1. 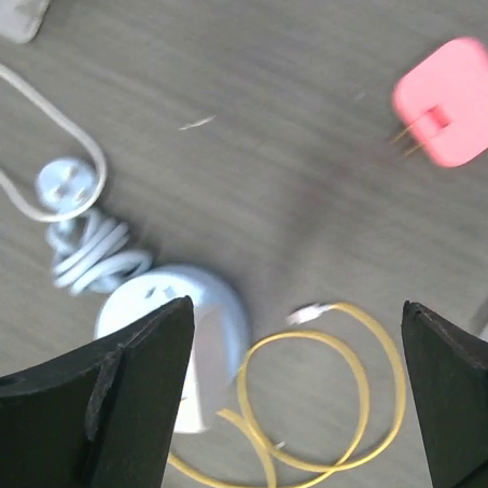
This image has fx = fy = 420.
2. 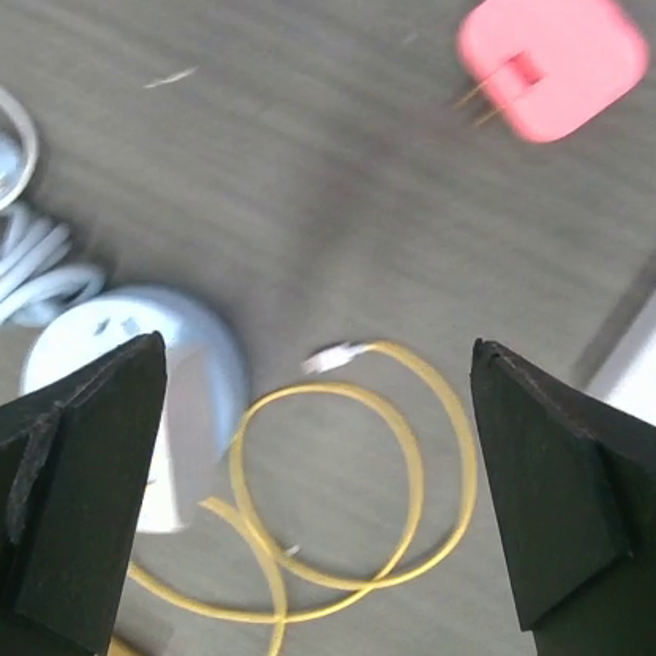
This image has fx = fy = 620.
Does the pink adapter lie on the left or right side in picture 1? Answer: right
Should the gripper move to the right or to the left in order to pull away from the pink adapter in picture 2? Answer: left
